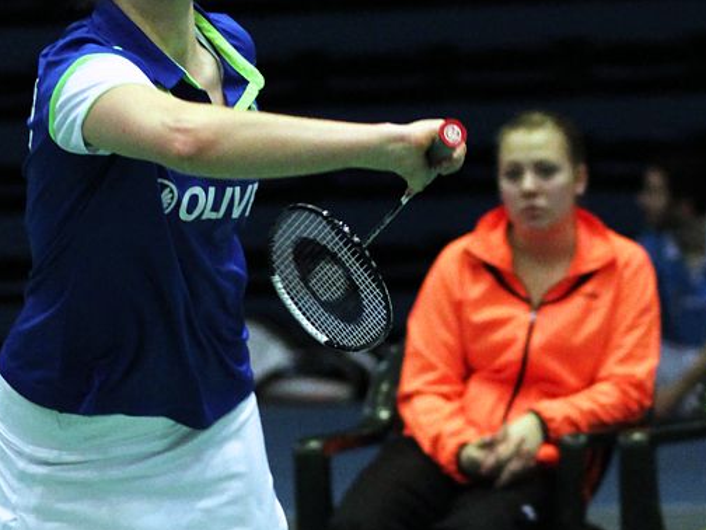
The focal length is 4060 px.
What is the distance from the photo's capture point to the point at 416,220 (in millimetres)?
17958

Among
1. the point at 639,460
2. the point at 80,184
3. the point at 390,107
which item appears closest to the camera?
the point at 80,184

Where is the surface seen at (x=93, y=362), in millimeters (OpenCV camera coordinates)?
(-335, 126, 5236)

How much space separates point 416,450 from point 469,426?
0.49ft

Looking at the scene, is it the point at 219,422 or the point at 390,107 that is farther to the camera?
the point at 390,107

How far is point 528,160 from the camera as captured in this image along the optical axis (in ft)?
31.7

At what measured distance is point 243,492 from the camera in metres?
5.41

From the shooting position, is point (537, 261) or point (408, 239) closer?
point (537, 261)

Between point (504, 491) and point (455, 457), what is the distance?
28 centimetres

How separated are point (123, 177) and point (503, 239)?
477 cm

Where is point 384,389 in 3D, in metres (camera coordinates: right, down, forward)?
(0.08, 0.31, 10.03)

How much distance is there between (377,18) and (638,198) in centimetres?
147

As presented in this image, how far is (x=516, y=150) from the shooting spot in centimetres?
969

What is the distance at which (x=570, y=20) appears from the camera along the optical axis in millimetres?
17392

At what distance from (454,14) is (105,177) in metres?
12.5

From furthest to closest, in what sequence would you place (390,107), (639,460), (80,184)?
(390,107)
(639,460)
(80,184)

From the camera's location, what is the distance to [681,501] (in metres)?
12.7

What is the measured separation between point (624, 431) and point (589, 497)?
0.56 ft

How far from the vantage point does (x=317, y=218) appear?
564 centimetres

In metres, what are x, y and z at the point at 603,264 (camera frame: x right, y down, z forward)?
(0.59, 0.00, 9.63)

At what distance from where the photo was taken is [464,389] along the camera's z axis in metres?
9.68

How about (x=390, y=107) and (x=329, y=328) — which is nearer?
(x=329, y=328)

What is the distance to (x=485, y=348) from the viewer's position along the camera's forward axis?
9611 millimetres
